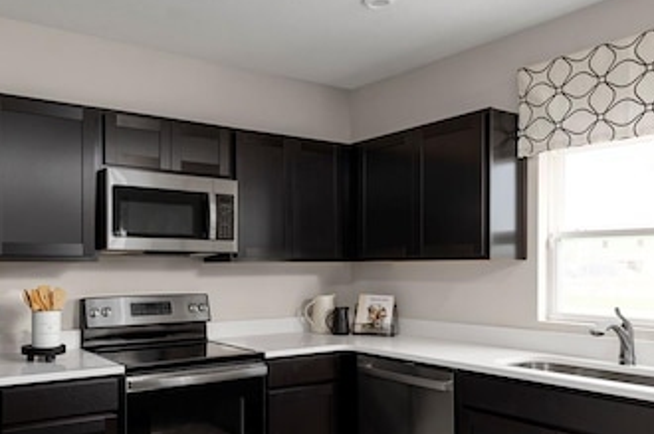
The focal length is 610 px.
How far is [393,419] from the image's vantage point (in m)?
3.20

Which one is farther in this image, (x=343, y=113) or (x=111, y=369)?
(x=343, y=113)

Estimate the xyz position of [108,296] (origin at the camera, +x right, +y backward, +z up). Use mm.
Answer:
(-1196, -3153, -432)

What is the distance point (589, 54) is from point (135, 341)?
2685 millimetres

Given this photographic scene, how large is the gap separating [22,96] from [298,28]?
1.48 m

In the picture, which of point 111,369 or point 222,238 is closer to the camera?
point 111,369

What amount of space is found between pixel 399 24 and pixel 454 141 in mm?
680

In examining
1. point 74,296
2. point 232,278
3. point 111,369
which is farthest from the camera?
point 232,278

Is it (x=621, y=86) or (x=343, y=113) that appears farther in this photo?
(x=343, y=113)

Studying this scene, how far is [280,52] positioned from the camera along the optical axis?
12.1 ft

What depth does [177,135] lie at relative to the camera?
3218 mm

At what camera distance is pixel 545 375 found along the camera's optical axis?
2.62 meters

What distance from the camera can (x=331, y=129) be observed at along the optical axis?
14.6ft

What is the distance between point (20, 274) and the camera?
288cm

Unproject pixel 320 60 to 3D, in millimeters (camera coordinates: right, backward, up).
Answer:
(-67, -3867, 948)

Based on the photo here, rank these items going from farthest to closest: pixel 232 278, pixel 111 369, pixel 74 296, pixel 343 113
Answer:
1. pixel 343 113
2. pixel 232 278
3. pixel 74 296
4. pixel 111 369

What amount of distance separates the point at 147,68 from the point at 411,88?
1688 millimetres

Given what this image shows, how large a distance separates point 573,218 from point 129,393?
2401 mm

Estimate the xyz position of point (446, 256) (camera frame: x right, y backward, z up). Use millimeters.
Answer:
(625, -3448, -226)

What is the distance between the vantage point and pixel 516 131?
3.51 metres

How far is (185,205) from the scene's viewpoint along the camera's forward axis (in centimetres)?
320

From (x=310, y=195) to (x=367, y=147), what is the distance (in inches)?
18.8

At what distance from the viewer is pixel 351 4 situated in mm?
3101
